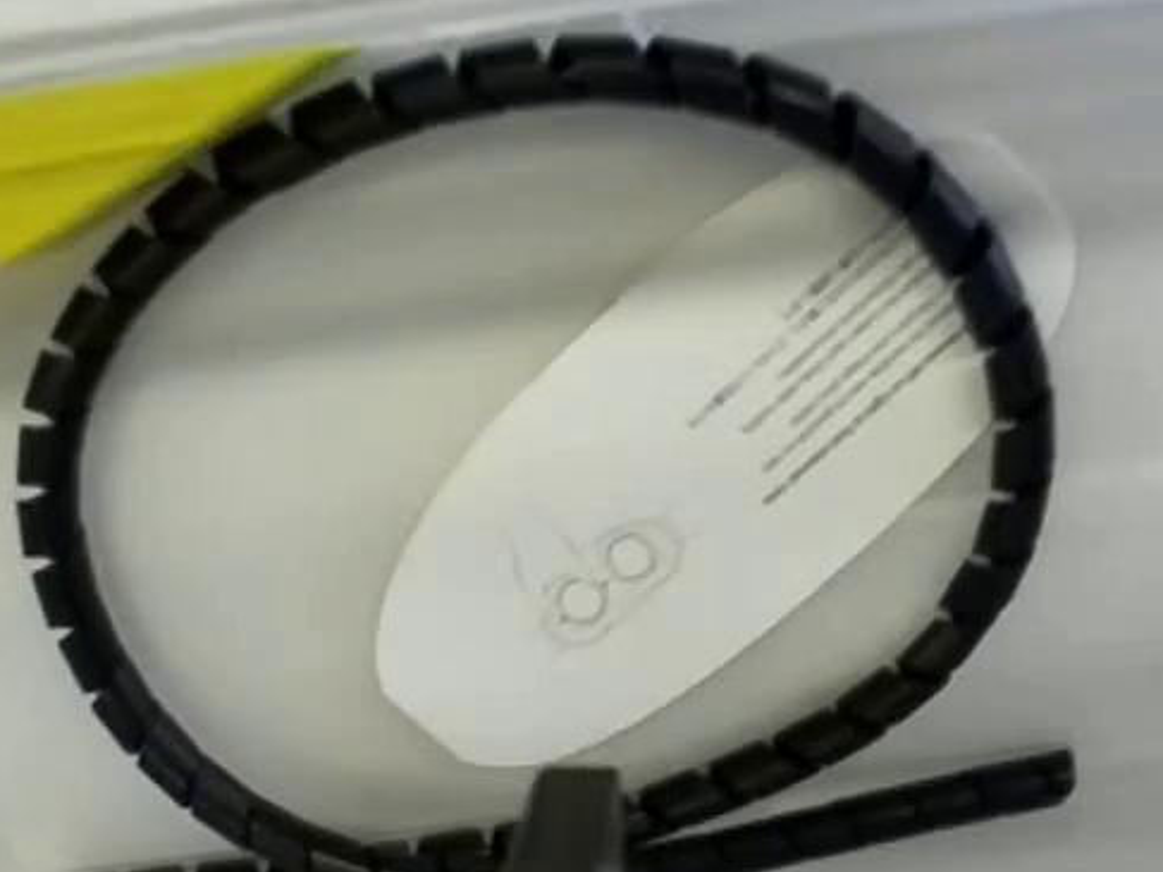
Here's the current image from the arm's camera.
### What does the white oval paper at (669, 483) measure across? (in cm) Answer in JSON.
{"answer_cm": 6.2}

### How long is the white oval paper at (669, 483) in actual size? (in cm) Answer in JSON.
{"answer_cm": 12.6}

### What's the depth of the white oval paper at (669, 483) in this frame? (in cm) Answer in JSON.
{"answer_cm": 30.8}

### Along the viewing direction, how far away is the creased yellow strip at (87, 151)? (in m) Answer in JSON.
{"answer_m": 0.253}

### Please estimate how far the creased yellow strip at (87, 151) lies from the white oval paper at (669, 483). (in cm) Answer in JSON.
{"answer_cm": 10.7}

